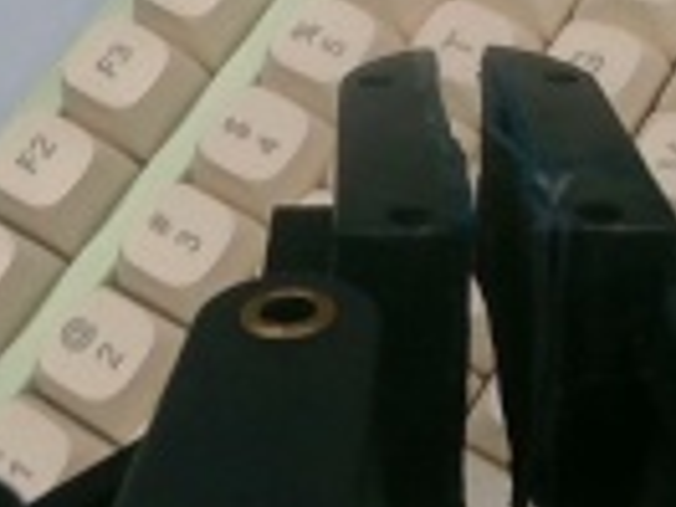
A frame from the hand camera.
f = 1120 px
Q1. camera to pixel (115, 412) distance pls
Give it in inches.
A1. 6.0 inches

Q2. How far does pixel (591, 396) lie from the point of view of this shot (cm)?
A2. 8.1 centimeters

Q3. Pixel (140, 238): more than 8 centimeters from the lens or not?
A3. yes

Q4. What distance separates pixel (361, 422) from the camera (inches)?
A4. 2.6 inches

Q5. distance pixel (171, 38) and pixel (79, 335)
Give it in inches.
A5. 2.1 inches

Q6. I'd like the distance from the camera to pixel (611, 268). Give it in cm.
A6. 7.9 centimeters

